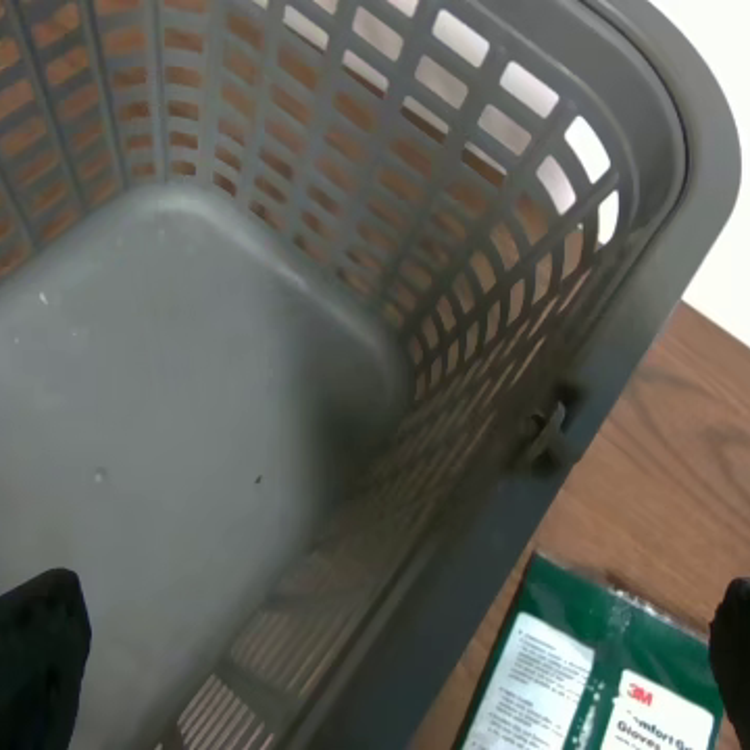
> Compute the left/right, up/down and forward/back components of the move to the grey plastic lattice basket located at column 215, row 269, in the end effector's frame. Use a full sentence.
Measured from the fingertips in the gripper frame, the grey plastic lattice basket located at column 215, row 269 lies 0.127 meters left, 0.065 meters down and 0.371 meters forward.
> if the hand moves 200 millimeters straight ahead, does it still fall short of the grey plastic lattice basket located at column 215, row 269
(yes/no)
Yes.
